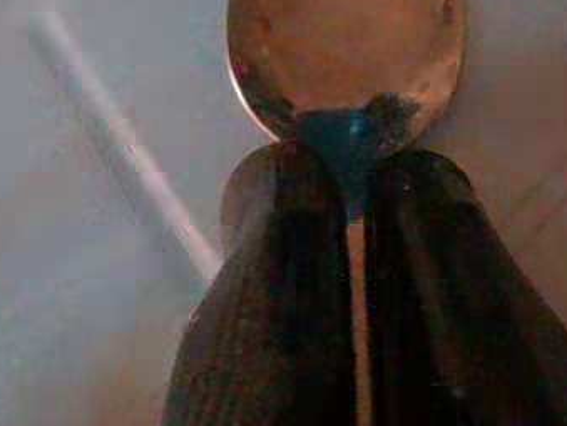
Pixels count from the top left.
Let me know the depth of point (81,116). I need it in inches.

The camera is 4.4 in from point (81,116).

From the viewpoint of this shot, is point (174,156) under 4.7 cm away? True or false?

False

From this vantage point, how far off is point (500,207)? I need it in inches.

About 3.8 in from the camera.

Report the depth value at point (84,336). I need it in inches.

I'd say 3.6 in.

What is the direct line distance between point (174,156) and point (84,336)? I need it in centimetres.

Looks like 3.0 cm.

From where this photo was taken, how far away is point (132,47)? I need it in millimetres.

That's 118 mm.

